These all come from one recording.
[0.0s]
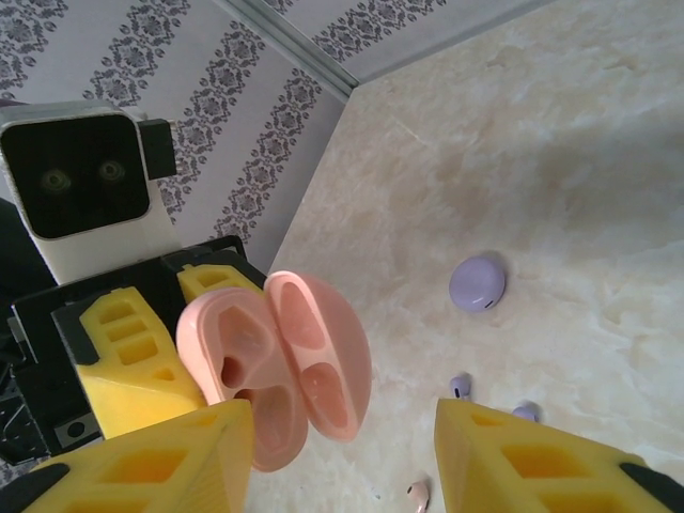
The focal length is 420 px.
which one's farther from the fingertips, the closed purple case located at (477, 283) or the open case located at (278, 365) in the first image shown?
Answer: closed purple case
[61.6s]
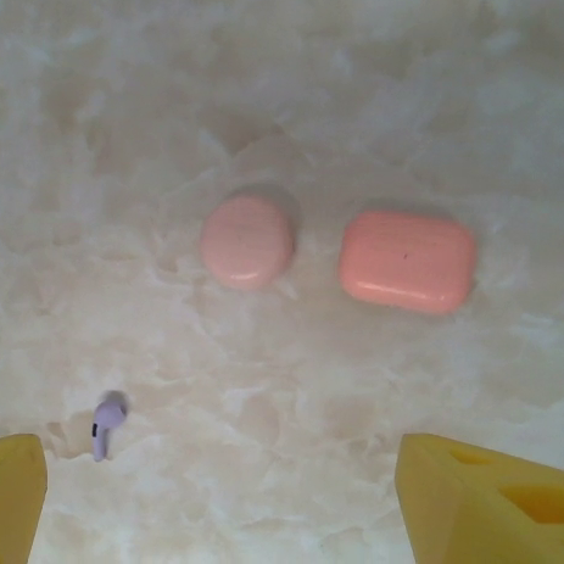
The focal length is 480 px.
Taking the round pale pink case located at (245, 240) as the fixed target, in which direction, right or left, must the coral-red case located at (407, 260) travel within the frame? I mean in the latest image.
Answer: left
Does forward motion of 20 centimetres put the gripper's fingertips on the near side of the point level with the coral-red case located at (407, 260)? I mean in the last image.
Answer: No
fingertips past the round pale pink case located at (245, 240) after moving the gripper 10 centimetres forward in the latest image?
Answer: No
